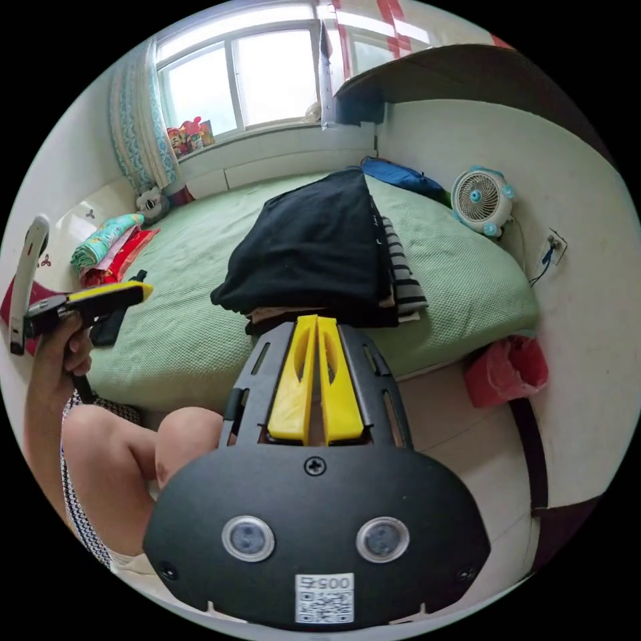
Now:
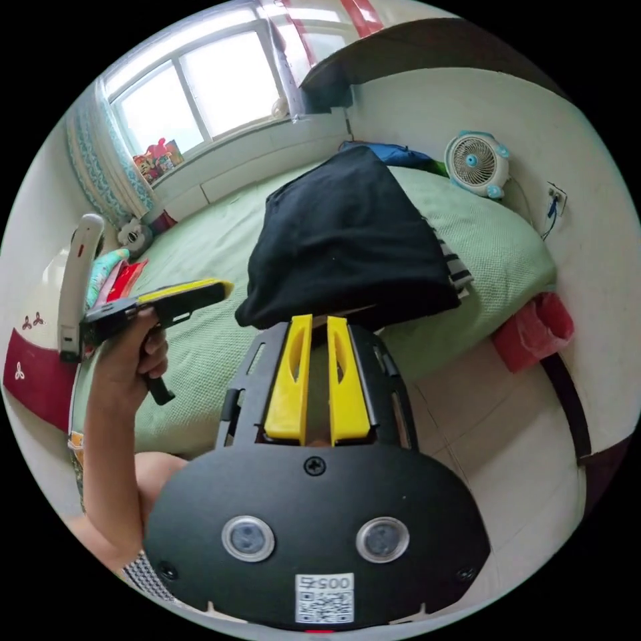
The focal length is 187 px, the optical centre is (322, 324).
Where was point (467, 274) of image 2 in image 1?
[421, 300]
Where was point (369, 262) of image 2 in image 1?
[313, 273]
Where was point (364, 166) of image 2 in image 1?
[349, 189]
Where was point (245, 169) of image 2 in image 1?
[268, 163]
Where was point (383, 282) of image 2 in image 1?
[318, 290]
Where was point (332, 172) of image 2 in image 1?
[321, 190]
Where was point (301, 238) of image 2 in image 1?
[272, 244]
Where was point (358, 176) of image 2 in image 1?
[339, 197]
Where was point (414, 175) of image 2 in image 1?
[418, 201]
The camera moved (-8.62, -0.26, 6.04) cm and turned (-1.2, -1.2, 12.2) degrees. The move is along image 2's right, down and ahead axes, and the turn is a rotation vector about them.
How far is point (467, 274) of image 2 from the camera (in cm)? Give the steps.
Match in image 1: (421, 300)
Lens distortion: too large to triangulate
Estimated depth ≈ 29.4 cm
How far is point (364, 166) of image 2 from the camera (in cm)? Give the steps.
Match in image 1: (349, 189)
Lens distortion: too large to triangulate
Estimated depth ≈ 29.9 cm
